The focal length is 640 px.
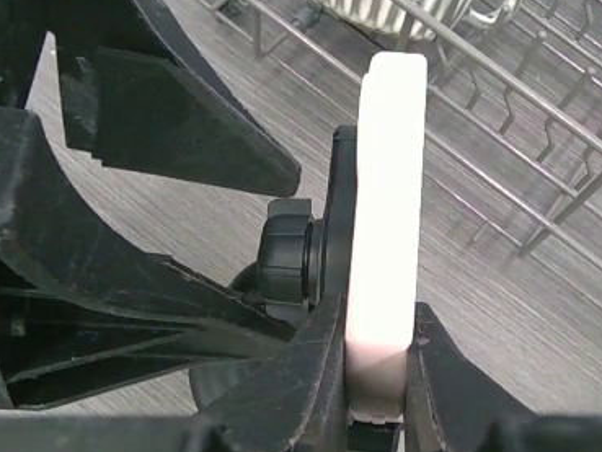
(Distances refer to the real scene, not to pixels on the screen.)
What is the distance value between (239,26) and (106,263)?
0.341 meters

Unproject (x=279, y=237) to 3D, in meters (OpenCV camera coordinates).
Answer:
(-0.005, 0.003, 0.172)

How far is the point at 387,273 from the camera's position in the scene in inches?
4.39

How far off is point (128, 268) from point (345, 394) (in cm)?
5.8

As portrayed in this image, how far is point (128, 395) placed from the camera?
35.5 cm

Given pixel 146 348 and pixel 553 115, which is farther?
pixel 553 115

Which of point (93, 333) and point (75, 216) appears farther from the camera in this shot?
point (93, 333)

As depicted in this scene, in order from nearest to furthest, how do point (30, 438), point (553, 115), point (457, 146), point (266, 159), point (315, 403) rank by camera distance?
point (30, 438), point (315, 403), point (266, 159), point (553, 115), point (457, 146)

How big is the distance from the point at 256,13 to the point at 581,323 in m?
0.287

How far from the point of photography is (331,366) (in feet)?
0.330

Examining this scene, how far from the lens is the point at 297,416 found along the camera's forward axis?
0.258 feet

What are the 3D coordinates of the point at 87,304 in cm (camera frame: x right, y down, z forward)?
(-4.3, 1.6, 13.6)

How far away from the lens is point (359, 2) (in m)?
0.344

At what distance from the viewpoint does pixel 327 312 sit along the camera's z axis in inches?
5.13

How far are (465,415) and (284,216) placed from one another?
106mm

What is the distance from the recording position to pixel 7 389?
0.165 metres

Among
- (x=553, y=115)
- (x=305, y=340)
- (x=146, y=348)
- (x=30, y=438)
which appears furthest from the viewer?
(x=553, y=115)

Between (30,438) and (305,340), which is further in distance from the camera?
(305,340)

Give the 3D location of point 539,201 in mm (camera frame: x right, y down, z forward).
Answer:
(161, -17, 416)

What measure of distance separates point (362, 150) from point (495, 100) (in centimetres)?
35.0

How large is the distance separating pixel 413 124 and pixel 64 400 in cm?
12.5

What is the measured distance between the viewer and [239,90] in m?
0.433

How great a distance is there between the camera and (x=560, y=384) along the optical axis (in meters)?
0.369
